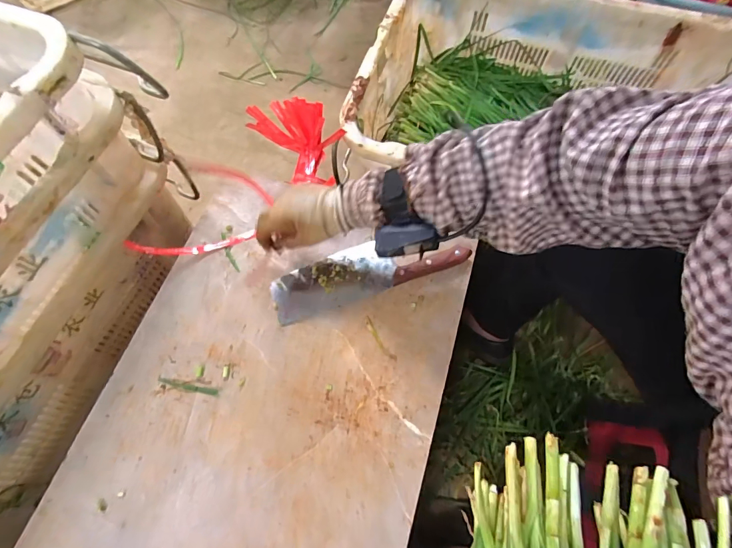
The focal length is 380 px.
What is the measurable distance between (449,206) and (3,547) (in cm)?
76.9

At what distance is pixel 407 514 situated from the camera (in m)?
0.44

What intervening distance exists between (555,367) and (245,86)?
109.3 centimetres

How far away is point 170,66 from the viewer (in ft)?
3.82

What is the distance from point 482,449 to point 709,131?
65.1 centimetres

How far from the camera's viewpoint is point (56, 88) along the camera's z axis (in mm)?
391

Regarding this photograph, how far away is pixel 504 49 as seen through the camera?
2.683 ft

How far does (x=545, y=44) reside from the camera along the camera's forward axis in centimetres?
78.6

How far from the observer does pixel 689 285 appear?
0.816ft

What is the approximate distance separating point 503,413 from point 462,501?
0.18 m

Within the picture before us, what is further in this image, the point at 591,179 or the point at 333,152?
the point at 333,152

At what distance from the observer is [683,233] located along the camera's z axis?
268 millimetres

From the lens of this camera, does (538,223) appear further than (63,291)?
No

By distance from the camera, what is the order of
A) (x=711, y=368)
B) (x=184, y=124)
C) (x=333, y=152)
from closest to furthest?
1. (x=711, y=368)
2. (x=333, y=152)
3. (x=184, y=124)

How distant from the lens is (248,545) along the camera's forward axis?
42.5 cm

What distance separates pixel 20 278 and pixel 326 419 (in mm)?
393

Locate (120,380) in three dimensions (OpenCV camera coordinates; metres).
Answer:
(-0.322, 0.141, 0.500)

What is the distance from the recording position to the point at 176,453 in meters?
0.47

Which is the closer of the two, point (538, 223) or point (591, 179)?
point (591, 179)

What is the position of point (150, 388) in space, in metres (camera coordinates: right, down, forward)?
(-0.280, 0.149, 0.494)

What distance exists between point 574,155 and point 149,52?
1.32m

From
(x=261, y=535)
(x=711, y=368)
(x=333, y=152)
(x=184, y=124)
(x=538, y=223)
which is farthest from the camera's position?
(x=184, y=124)

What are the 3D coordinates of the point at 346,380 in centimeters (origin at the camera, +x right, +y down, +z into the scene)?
(-2.6, 13.9, 49.6)
